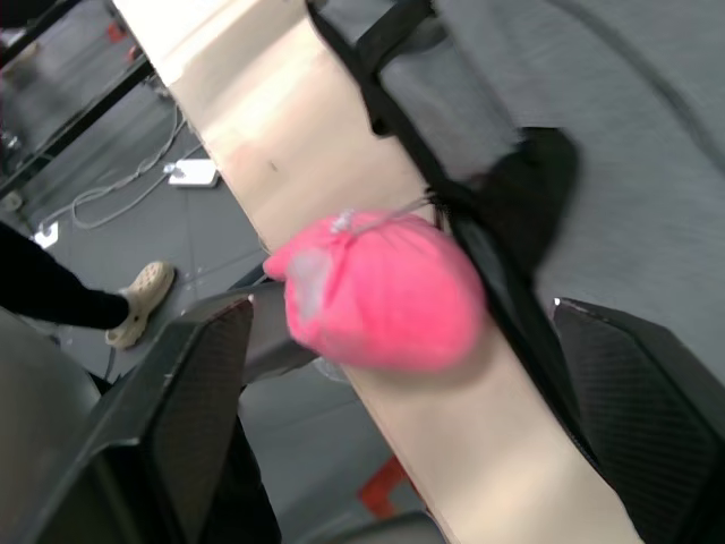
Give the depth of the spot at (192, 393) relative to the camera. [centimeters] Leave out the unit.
6.9
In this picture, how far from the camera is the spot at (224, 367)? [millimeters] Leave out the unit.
84
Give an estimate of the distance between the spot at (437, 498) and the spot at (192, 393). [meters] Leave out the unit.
0.135
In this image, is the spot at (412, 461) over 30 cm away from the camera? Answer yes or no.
no
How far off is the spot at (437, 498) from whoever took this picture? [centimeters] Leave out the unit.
17.1
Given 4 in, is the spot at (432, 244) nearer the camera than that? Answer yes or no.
no
